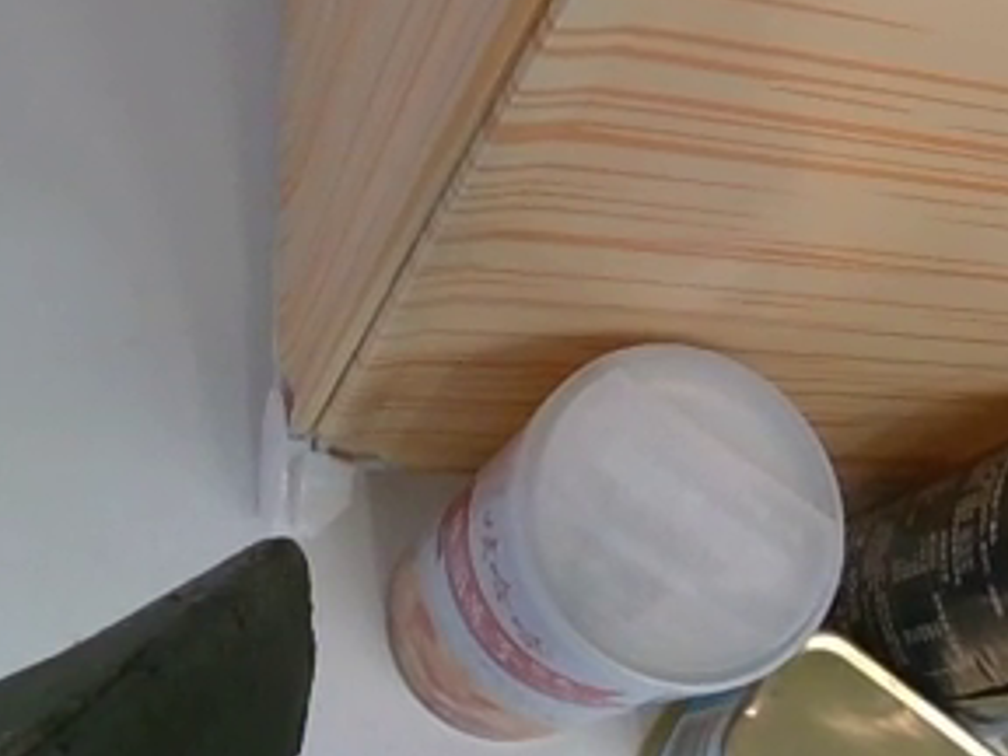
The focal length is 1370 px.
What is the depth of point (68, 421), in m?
0.33
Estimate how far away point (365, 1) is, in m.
0.26
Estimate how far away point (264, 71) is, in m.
0.38
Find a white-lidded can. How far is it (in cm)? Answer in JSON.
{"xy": [642, 554], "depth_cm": 24.6}
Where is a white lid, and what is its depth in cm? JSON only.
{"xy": [680, 495], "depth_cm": 25.2}
